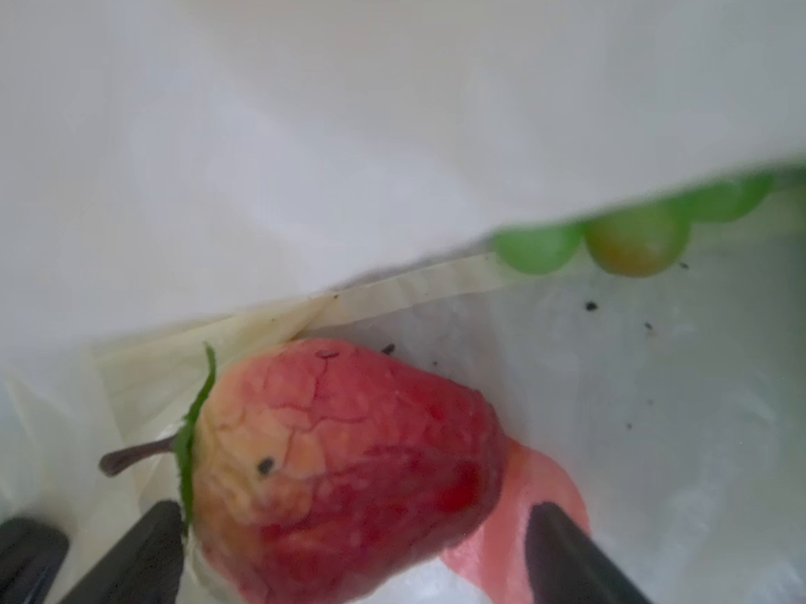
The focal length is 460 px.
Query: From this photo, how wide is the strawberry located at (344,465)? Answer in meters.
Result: It's about 0.061 meters across.
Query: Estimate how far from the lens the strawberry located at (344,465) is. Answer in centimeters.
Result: The strawberry located at (344,465) sits about 8.5 centimeters away.
